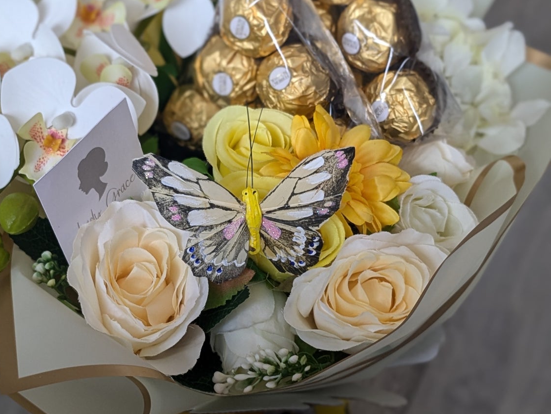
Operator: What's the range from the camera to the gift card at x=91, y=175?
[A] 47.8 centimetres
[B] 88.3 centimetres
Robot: [A] 47.8 centimetres
